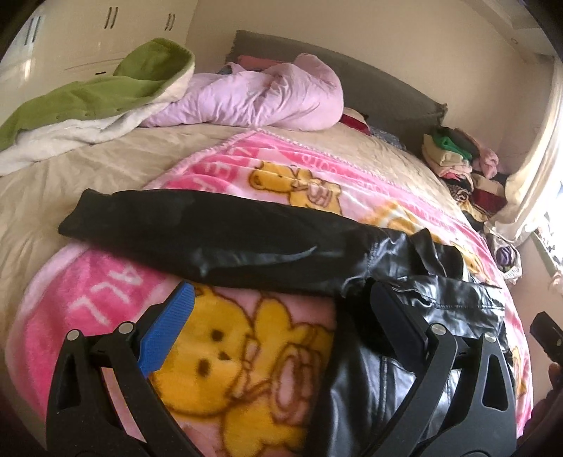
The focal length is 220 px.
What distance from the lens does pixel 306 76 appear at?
2.673ft

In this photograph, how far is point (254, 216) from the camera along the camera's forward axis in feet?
0.988

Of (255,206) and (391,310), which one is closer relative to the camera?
(391,310)

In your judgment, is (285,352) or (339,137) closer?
(285,352)

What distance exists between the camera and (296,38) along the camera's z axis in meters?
1.536

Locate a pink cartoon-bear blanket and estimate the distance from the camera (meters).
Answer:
(246, 368), 0.162 meters

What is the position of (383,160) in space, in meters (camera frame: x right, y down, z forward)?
(0.528, -0.333, 1.007)

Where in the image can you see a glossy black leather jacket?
(463, 316)

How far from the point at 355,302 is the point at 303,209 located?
0.173m

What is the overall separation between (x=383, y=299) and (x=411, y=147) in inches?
82.20

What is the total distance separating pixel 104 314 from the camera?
148 mm

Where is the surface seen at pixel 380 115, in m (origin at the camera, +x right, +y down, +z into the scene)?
(0.884, -0.972, 1.615)

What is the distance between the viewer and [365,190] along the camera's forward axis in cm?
53.3

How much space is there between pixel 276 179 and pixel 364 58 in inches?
78.74

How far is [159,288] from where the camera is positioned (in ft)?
0.654

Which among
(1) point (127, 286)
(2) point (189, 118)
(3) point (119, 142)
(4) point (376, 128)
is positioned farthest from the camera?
(4) point (376, 128)

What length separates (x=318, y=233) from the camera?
311mm

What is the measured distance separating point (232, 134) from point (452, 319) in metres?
0.743

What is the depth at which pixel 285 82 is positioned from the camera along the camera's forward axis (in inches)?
29.51
